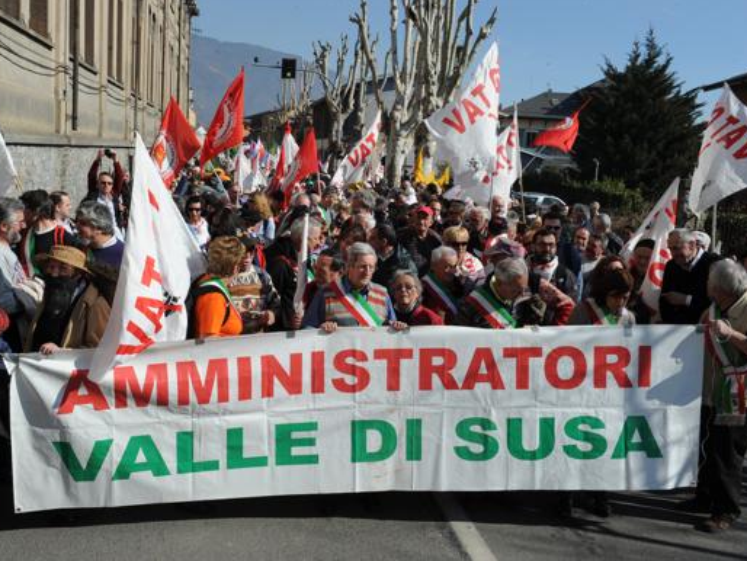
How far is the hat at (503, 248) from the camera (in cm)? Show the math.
Endpoints: (486, 247), (525, 253)
Real size ≈ 26.1 cm
Size in pixels = √((525 − 486)² + (253 − 247)²) = 39 px
Focal length ≈ 790 px
Distance = focal length × real size / size in pixels = 790 × 26.1 / 39 = 528.7 cm
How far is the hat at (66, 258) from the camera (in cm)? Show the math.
Endpoints: (36, 257), (88, 269)
Real size ≈ 31.2 cm
Size in pixels = √((88 − 36)² + (269 − 257)²) = 53 px
Distance = focal length × real size / size in pixels = 790 × 31.2 / 53 = 465.1 cm
